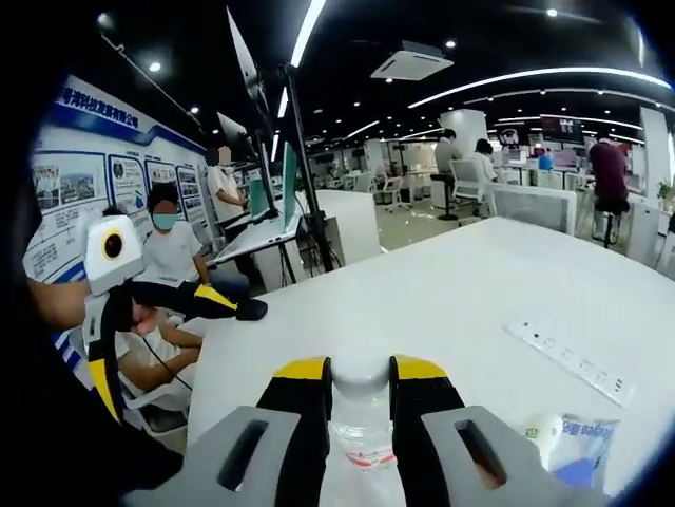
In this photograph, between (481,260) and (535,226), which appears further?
(535,226)

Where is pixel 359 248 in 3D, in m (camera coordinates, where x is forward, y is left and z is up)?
(2.153, -0.026, 0.084)

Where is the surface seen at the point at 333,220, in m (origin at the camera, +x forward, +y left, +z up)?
(1.939, 0.199, 0.328)

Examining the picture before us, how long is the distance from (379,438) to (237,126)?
5.319ft

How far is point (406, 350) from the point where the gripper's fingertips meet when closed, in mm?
247

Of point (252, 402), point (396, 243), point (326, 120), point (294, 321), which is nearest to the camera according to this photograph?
point (252, 402)

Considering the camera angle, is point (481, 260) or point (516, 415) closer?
point (516, 415)

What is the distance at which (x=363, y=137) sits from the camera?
5.136 meters

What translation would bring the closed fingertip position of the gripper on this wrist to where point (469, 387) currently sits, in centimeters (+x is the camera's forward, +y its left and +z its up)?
(11.6, -14.7, -12.6)

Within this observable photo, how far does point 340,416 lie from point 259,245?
47.6 centimetres

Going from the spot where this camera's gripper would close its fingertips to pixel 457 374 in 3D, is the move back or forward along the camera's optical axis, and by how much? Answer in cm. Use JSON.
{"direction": "forward", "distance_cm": 14.3}

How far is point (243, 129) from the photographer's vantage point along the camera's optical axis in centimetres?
120.4

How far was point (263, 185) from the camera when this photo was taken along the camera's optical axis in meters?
1.367

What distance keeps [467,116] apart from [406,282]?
5393 millimetres

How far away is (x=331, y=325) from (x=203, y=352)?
314 mm

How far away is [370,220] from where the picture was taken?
2151 mm

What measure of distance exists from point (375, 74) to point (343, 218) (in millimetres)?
2580

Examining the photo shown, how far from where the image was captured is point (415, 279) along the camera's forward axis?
1.789 feet

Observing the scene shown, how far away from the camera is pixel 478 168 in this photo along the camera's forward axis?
2324mm

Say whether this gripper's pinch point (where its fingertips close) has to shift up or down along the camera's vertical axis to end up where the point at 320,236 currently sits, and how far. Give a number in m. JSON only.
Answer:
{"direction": "up", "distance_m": 0.130}

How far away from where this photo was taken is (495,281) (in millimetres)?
457

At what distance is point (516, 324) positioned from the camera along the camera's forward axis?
1.047 feet

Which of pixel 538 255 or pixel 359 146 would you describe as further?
pixel 359 146

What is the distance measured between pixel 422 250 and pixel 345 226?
1384 millimetres

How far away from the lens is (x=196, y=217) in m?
2.929

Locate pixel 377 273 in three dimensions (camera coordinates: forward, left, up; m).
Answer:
(0.612, -0.057, -0.043)

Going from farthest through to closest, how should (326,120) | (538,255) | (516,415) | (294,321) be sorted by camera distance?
(326,120)
(538,255)
(294,321)
(516,415)
